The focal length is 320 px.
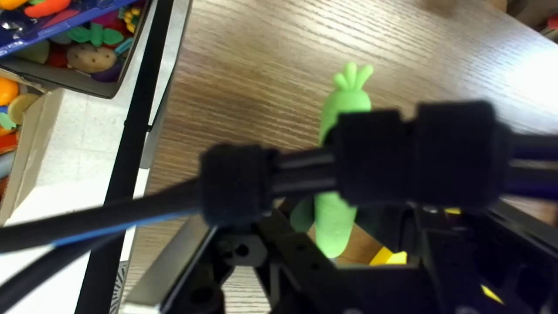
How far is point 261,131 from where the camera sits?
0.20 meters

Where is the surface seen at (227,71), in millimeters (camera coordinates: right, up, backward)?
(-29, 48, -178)

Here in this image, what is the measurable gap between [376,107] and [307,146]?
0.181 feet

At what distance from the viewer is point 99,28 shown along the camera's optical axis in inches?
21.36

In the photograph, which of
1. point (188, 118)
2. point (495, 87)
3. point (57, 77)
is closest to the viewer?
point (188, 118)

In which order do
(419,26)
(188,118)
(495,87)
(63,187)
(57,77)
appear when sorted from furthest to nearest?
(63,187) → (57,77) → (495,87) → (419,26) → (188,118)

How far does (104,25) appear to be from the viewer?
0.55 metres

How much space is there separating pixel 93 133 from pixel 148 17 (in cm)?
38.2

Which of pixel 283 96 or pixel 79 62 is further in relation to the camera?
pixel 79 62

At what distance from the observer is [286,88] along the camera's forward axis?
193mm

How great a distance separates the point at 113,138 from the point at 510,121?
0.83 meters

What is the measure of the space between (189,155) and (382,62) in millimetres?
136

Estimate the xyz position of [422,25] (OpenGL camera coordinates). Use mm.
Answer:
(93, 86, -209)

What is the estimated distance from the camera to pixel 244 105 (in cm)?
18.8

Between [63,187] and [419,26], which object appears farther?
[63,187]

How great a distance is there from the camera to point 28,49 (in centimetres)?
51.7

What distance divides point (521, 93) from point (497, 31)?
2.42 inches

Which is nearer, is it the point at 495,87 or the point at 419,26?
the point at 419,26

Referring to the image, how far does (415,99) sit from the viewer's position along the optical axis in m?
0.23

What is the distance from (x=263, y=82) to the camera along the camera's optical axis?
0.19 m

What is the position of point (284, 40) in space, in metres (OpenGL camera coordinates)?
(0.003, 0.067, -0.183)

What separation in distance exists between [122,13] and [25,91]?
0.23 m

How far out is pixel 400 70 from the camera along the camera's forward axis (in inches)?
8.43
